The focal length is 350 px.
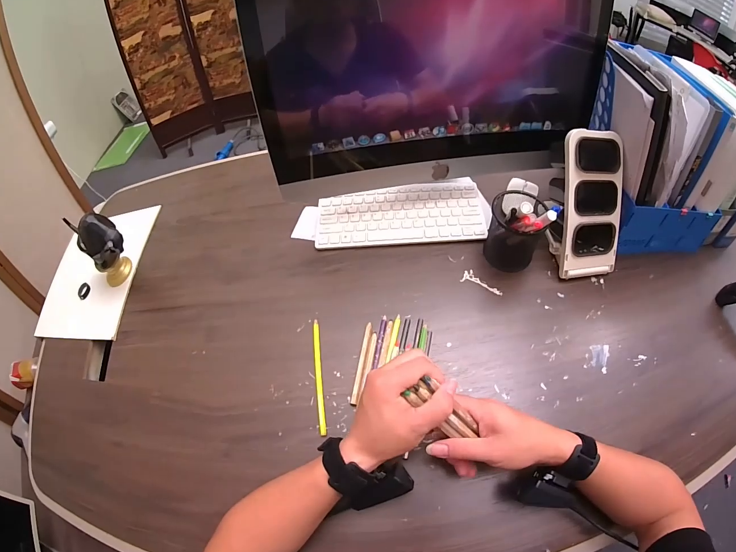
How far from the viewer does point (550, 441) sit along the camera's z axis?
0.275 m

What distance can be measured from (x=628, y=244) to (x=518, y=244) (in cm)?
22.5

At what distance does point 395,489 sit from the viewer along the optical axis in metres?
0.314

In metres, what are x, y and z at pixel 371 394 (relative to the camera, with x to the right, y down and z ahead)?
(0.001, 0.104, 0.295)

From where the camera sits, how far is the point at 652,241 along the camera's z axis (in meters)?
0.480

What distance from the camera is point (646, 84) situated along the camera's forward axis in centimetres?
29.5

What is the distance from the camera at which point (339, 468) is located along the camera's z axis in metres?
0.288

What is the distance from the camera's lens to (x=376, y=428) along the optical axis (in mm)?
285

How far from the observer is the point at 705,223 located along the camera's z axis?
0.417 meters

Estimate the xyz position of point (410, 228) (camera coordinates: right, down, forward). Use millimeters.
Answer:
(68, -75, 553)

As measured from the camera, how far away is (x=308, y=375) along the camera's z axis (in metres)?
0.450

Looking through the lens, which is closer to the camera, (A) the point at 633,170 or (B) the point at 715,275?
(A) the point at 633,170

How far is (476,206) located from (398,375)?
380mm

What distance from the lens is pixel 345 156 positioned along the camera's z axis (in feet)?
2.528

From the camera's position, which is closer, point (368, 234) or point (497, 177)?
point (368, 234)

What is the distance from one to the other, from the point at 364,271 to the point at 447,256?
0.430 ft

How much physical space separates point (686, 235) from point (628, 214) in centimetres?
18.5

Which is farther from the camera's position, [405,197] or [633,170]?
[405,197]

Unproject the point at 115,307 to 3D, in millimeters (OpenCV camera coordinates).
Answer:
(-485, 66, 536)

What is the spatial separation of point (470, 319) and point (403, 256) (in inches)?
5.70

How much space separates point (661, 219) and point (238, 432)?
0.728 meters
